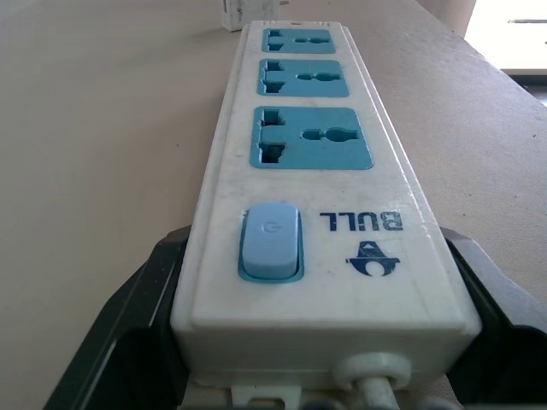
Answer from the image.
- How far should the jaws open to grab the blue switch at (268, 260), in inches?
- 0.4 inches
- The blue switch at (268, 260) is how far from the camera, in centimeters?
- 6.4 centimeters
